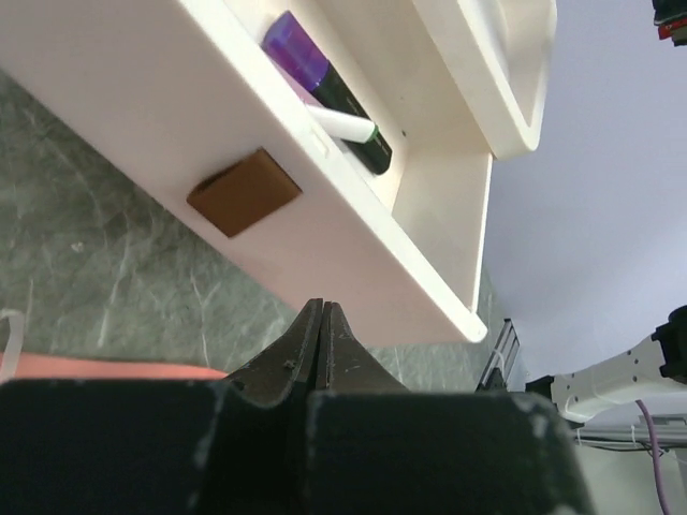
what is distance between the surface at (x=349, y=267) and the surface at (x=563, y=34)
A: 527 millimetres B: 825 millimetres
B
Is the surface at (x=563, y=34) nearer than 380 millimetres to the camera or not?
A: Yes B: No
B
The surface at (x=134, y=238) and the surface at (x=349, y=267): which of them is farther from the lens?
A: the surface at (x=349, y=267) B: the surface at (x=134, y=238)
B
Where along the depth axis is the surface at (x=586, y=142), counting from the camera?
A: 383 millimetres B: 185 millimetres C: 793 millimetres D: 89 millimetres
C
How far is the surface at (x=453, y=135) from where the picture was taken?
A: 56 millimetres B: 123 millimetres C: 268 millimetres D: 26 millimetres
C
I'm trying to tell which is farther from the camera, the surface at (x=303, y=111) or the surface at (x=636, y=222).
A: the surface at (x=636, y=222) B: the surface at (x=303, y=111)
A
